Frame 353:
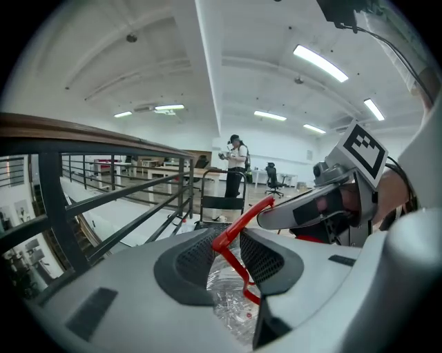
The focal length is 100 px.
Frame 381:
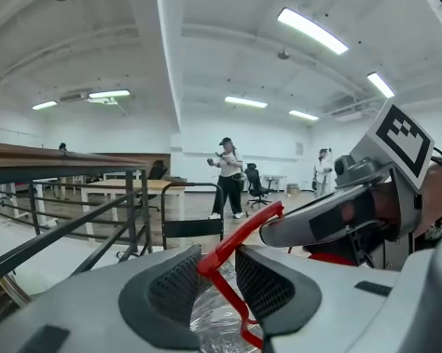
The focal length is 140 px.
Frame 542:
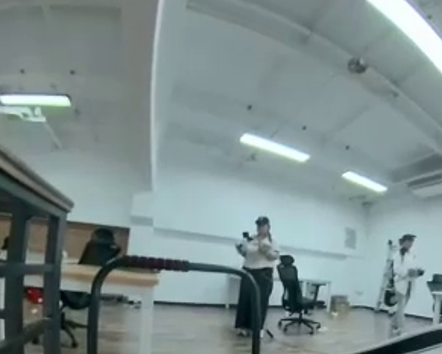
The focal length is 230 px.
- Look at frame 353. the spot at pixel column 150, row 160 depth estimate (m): 4.60
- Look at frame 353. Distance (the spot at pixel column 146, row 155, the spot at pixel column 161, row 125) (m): 5.67
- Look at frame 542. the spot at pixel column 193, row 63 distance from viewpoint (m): 3.37
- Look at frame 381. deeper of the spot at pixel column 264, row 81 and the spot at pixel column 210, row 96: spot at pixel column 210, row 96
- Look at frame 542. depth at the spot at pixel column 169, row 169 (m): 4.79
